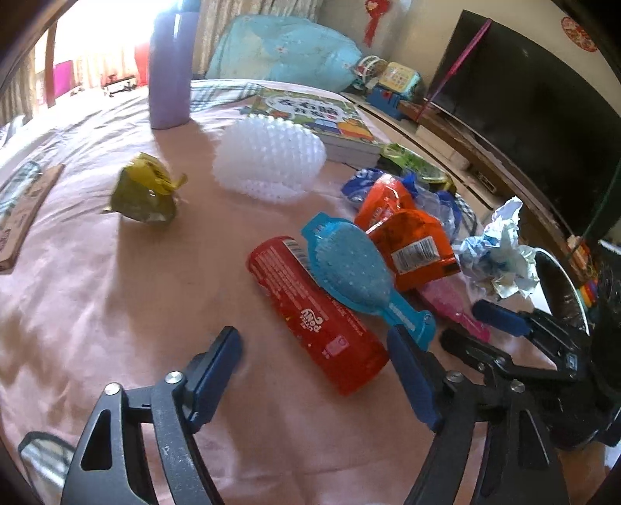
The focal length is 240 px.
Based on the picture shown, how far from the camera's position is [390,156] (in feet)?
0.903

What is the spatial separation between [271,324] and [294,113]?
0.951 ft

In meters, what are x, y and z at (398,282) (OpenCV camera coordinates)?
(0.062, 0.012, 0.167)

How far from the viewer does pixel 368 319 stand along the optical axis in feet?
0.536

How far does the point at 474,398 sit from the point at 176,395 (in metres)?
0.101

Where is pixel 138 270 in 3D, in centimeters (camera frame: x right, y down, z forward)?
(-12.8, 0.3, 14.3)

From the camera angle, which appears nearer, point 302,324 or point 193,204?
point 302,324

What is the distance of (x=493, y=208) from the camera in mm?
806

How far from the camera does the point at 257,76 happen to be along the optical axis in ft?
3.555

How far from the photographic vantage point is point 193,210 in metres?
0.187

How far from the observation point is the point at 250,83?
15.95 inches

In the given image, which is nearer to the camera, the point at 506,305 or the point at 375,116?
the point at 506,305

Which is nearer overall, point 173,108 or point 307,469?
point 307,469

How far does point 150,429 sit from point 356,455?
120mm

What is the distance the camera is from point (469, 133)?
0.911m

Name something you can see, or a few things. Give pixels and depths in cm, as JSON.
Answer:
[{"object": "blue brush", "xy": [357, 272], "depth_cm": 13.4}, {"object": "red tube", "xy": [318, 315], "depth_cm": 12.6}, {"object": "yellow-green wrapper", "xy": [145, 190], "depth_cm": 14.0}, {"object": "orange wrapper", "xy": [411, 249], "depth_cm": 15.4}]

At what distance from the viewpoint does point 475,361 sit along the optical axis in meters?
0.113

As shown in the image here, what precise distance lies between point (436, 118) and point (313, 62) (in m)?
0.791
